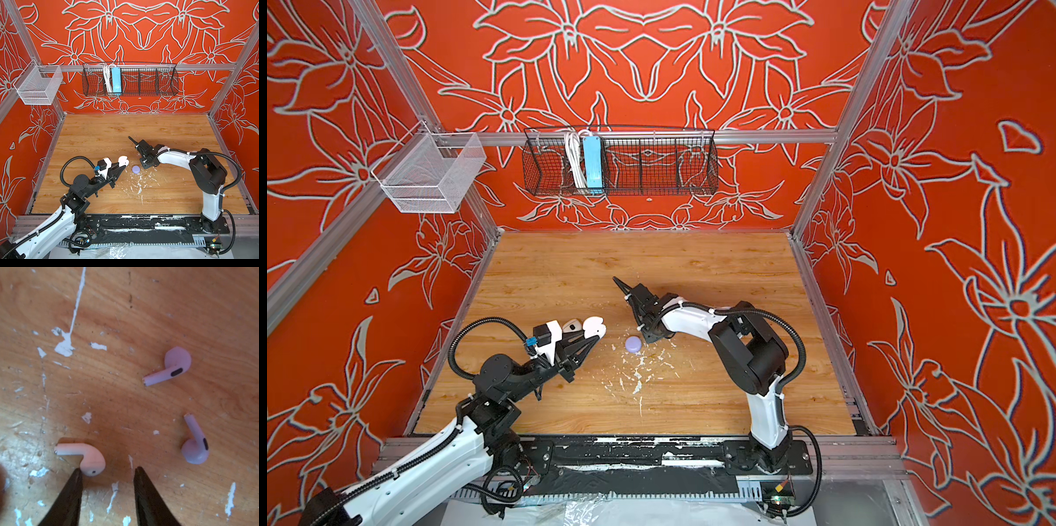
<question>Please tell me whether the spot at (135,375) or the spot at (72,514) is farther from the camera.</question>
<answer>spot at (135,375)</answer>
<question>From the cream earbud seen at (92,459), how far is the spot at (152,322) (mm)? Digits only.</question>
<answer>94</answer>
<question>Give the depth of the spot at (64,424) relative to the camera. (in mm) Digits only.</question>
<answer>89</answer>
<question>what depth is the spot at (58,376) at
(in mm) Digits only.</question>
<answer>84</answer>
<question>camera to the cream earbud seen at (92,459) distance pls
(in mm) Digits only.</question>
<answer>94</answer>
<question>How far is the spot at (97,500) from where the picture was taken (mm)? Digits only.</question>
<answer>102</answer>
<question>What distance is the spot at (152,322) from the camera at (mm)? Digits only.</question>
<answer>99</answer>
<question>Camera-to-spot at (128,432) range (mm)? Digits only.</question>
<answer>103</answer>
